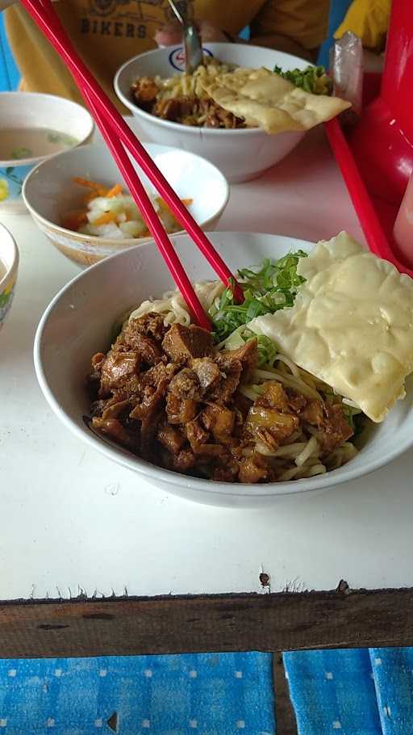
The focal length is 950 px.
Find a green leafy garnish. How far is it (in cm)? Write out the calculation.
Position in the image: (257, 295)
Opposite edges: (214, 329), (306, 256)
Size in the image = √((306 − 214)² + (329 − 256)²) = 117 px
Physical size ≈ 6.0 cm
Depth = focal length × physical size / size in the image = 950 × 6.0 / 117 = 48.7 cm
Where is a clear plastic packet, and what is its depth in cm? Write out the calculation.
Position in the image: (348, 73)
Opposite edges: (345, 32), (351, 123)
Size in the image = √((351 − 345)² + (123 − 32)²) = 91 px
Physical size ≈ 6.6 cm
Depth = focal length × physical size / size in the image = 950 × 6.6 / 91 = 68.9 cm
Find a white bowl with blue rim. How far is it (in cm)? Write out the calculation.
Position in the image: (210, 140)
Opposite edges: (122, 66), (289, 150)
Size in the image = √((289 − 122)² + (150 − 66)²) = 187 px
Physical size ≈ 13.0 cm
Depth = focal length × physical size / size in the image = 950 × 13.0 / 187 = 66.0 cm
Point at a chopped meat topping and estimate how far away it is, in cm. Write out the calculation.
Position in the image: (202, 405)
Opposite edges: (90, 369), (339, 444)
Size in the image = √((339 − 90)² + (444 − 369)²) = 260 px
Physical size ≈ 12.3 cm
Depth = focal length × physical size / size in the image = 950 × 12.3 / 260 = 44.9 cm
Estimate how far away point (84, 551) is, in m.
0.438
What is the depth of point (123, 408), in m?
0.449
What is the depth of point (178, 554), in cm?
43.9
